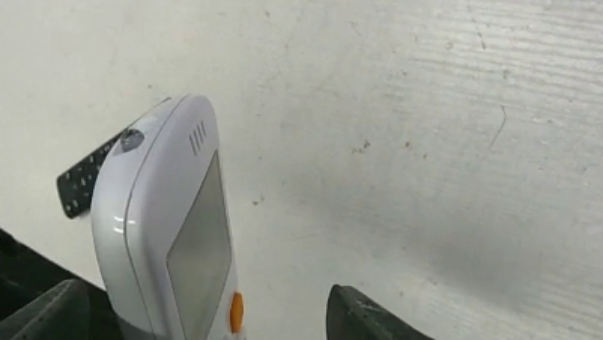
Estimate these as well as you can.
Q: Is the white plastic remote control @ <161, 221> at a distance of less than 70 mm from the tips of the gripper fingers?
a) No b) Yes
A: b
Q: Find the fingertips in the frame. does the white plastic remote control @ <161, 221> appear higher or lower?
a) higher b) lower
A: a
